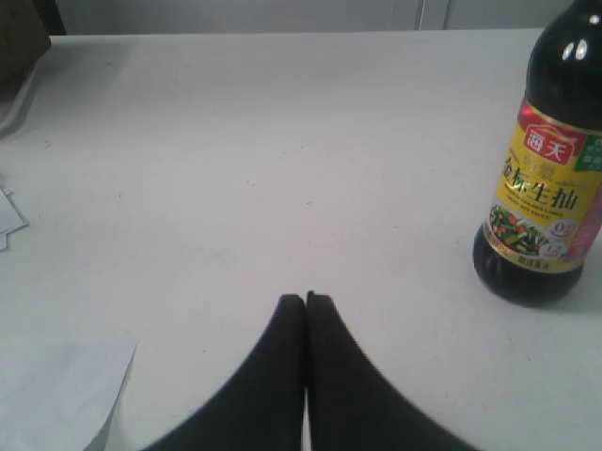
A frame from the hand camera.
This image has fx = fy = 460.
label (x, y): 547,194
